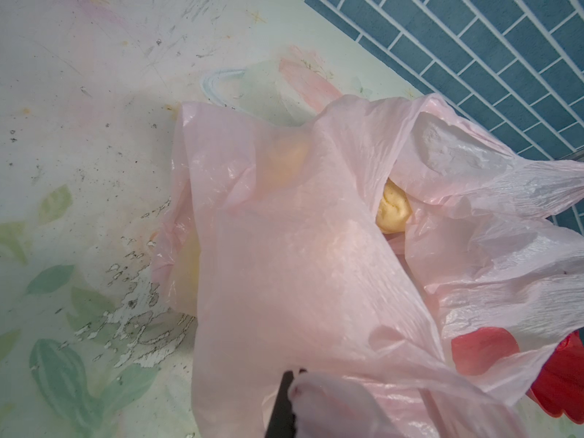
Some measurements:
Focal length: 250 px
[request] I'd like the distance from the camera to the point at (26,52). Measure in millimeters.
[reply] About 228mm from the camera.
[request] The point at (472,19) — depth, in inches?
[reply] I'd estimate 18.7in.
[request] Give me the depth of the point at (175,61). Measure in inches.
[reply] The camera is 11.6in from the point at (175,61).
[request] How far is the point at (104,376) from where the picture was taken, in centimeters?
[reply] Looks like 16.6cm.
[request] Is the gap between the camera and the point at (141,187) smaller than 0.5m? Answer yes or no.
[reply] Yes
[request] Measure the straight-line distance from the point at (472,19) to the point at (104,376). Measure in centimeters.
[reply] Straight line: 70.7cm.
